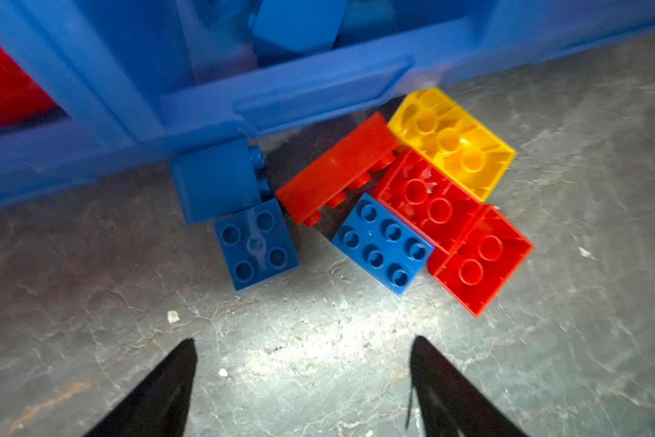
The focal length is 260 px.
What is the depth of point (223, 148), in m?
0.126
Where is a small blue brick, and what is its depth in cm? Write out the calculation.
Position in the image: (378, 241)
Opposite edges: (347, 216), (417, 272)
Apparent span = √((417 − 347)² + (272 − 216)²) = 90 px
Actual span ≈ 4.8 cm
Depth = focal length × actual span ÷ apparent span = 260 × 4.8 ÷ 90 = 13.9 cm
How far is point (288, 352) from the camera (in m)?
0.158
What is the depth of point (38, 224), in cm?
15.4
